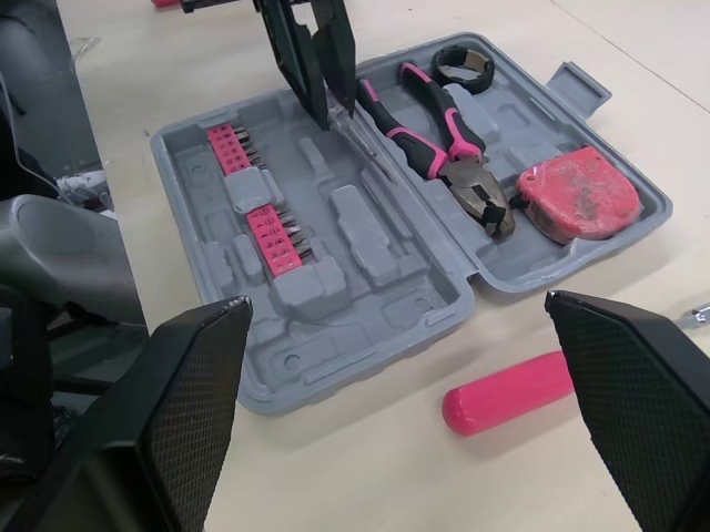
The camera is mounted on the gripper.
**The black tape roll at 465,69 is how far from the camera in centimetres? Answer in a sentence.**
The camera is 31.7 centimeters from the black tape roll at 465,69.

**The pink tape measure at 576,195 is how far from the camera in centimetres? Answer in a sentence.**
The camera is 23.4 centimeters from the pink tape measure at 576,195.

**The spot at 415,298 is how far from the camera in centimetres? Answer in a sentence.**
The camera is 21.8 centimeters from the spot at 415,298.

**The spot at 99,252 is how far from the camera in centimetres? Answer in a sentence.**
The camera is 36.8 centimeters from the spot at 99,252.

**The spot at 28,211 is how far from the camera in centimetres? Answer in a sentence.**
The camera is 32.9 centimeters from the spot at 28,211.

**The spot at 102,30 is how far from the camera in centimetres? Answer in a sentence.**
The camera is 37.8 centimeters from the spot at 102,30.

**I want to know how far the spot at 276,386 is from the camera. Measure in centimetres. Answer in a sentence.**
The spot at 276,386 sits about 19.5 centimeters away.

